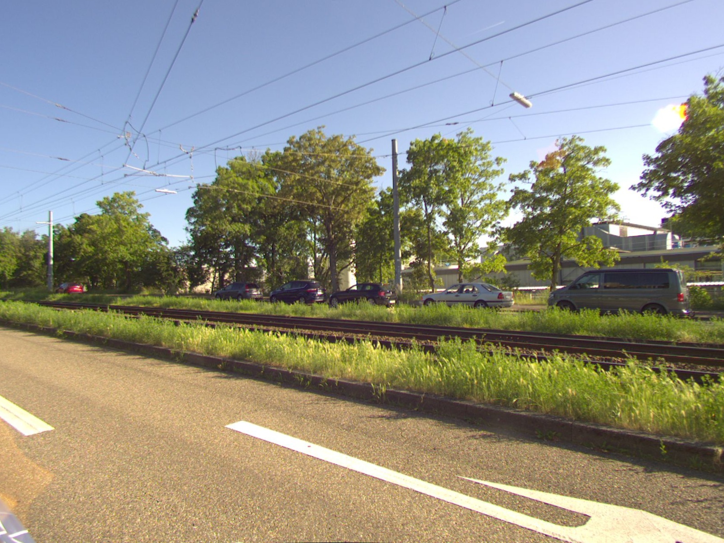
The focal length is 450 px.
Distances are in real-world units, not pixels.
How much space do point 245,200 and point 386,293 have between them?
2286cm

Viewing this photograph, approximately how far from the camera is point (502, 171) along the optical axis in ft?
111

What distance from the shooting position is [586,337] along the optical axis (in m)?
11.1

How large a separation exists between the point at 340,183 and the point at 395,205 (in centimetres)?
614

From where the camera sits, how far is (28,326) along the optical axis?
14058 millimetres

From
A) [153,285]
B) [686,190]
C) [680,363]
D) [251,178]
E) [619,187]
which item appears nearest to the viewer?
[680,363]

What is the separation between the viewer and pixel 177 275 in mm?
55177

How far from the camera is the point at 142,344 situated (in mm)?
9311

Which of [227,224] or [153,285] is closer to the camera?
[227,224]

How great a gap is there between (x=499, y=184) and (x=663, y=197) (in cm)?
1259

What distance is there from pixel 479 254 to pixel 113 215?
4678cm

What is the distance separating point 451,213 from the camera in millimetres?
34143

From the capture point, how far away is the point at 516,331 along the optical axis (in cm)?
1215

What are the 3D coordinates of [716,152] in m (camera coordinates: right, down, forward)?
(14.69, -4.83, 19.53)

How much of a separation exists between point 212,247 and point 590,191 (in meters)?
37.5

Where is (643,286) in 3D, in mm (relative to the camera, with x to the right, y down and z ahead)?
(10186, 534, 16916)

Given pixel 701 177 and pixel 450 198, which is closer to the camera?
pixel 701 177

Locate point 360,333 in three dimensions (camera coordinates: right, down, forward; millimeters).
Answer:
(-39, 1679, 12563)

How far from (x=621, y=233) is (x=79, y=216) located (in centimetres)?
7352

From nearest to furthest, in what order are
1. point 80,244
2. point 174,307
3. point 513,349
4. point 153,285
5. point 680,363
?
point 680,363, point 513,349, point 174,307, point 153,285, point 80,244

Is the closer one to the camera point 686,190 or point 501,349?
point 501,349

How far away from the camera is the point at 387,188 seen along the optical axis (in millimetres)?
36555

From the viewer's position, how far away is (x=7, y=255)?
235 feet
